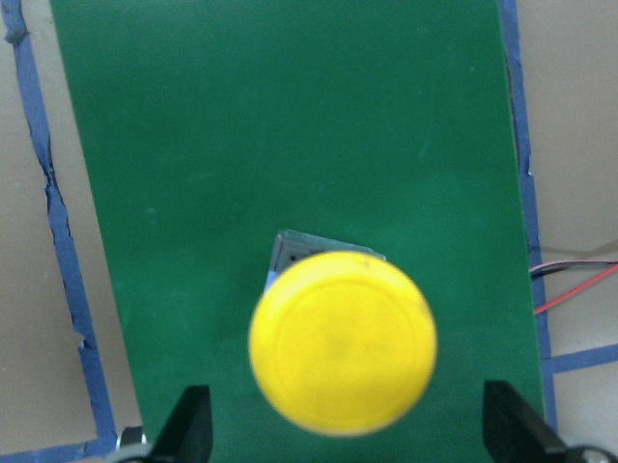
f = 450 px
To get the yellow button @ [342, 332] straight ahead of the gripper, up or down in its camera view?
Answer: up
